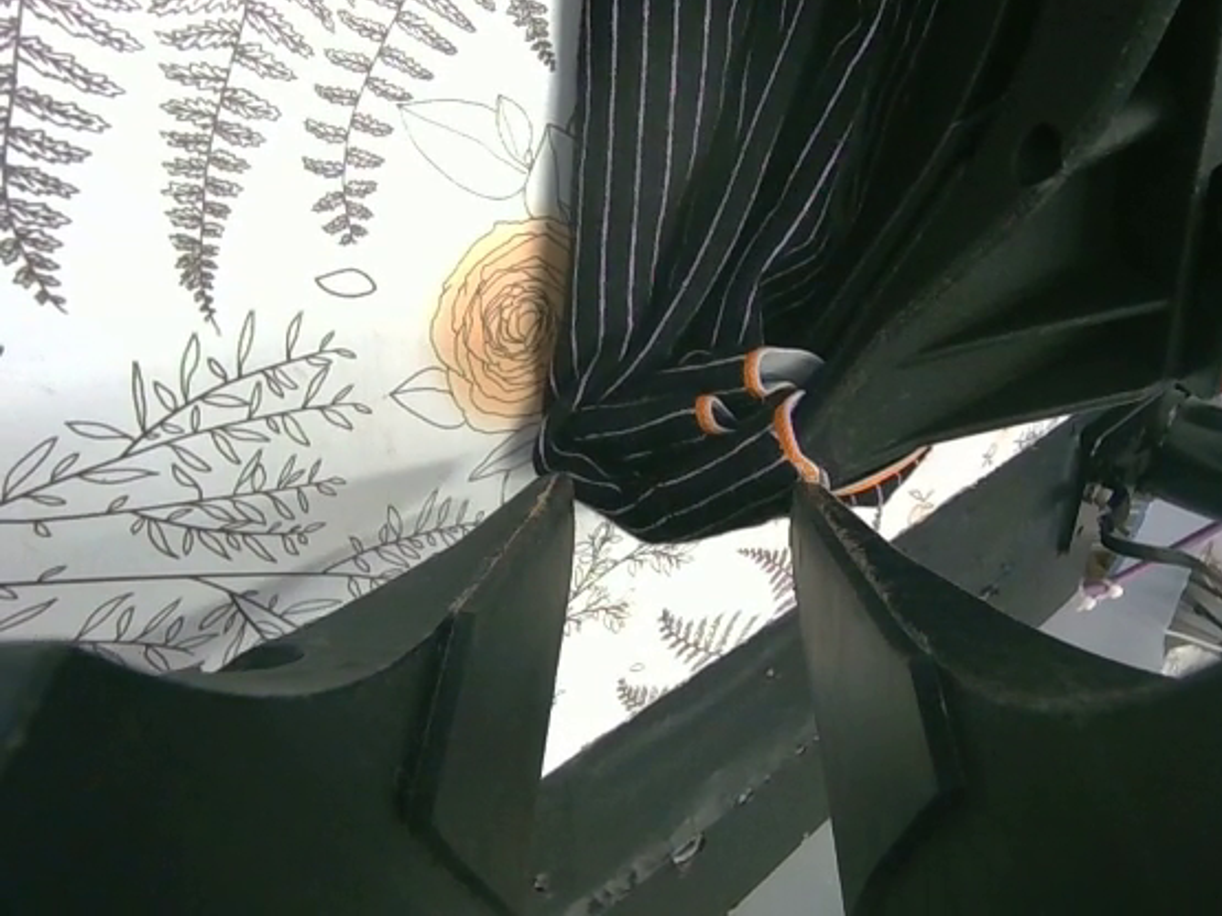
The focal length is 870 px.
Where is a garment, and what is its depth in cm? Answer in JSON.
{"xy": [760, 12], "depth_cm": 14.6}
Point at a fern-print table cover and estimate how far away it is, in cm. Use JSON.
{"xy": [287, 80], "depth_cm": 11.7}
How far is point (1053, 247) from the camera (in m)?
0.155
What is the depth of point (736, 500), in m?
0.161
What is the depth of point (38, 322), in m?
0.106
